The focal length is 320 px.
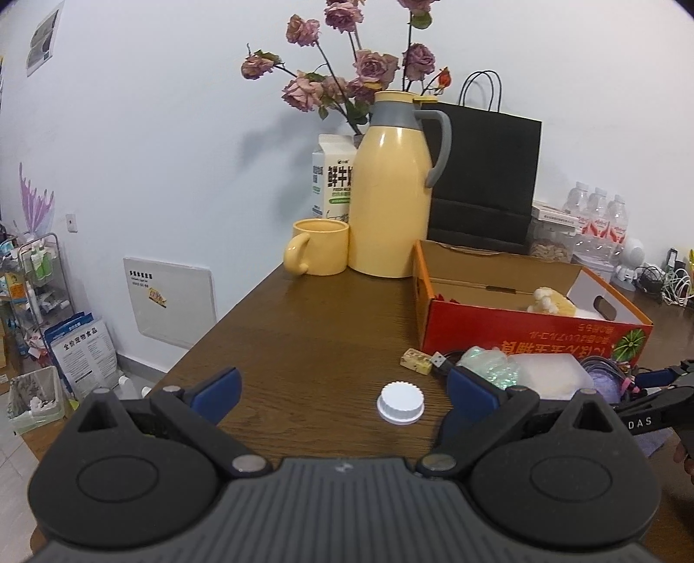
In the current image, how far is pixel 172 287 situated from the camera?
0.987 metres

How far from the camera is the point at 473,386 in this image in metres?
0.114

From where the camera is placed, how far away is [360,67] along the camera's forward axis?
454 mm

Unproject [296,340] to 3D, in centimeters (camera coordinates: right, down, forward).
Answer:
(-5.6, 5.8, 36.3)

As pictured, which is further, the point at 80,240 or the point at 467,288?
the point at 80,240

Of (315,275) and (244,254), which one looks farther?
(244,254)

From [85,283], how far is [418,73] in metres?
1.521

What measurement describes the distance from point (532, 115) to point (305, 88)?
52.1 centimetres

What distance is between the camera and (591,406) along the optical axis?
0.073 m

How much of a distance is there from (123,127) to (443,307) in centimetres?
113.1

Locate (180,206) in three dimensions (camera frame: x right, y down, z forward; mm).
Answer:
(-503, -254, 872)

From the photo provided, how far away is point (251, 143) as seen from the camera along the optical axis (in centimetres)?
75.8

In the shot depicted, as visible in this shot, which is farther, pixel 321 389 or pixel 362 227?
pixel 362 227

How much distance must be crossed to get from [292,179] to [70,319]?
4.084ft

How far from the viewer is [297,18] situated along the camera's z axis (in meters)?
0.439

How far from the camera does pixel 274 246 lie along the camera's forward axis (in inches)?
33.76

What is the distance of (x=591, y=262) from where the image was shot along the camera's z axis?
1.834 feet
